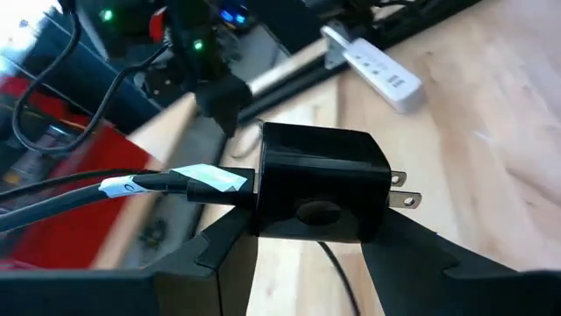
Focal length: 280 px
Question: What's the camera's distance to the surface at (324, 61)?
Answer: 58.1 cm

Question: Depth estimate for the surface at (13, 86), please.
Answer: 281.7 cm

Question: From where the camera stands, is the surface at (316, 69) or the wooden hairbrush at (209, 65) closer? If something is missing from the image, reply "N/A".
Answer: N/A

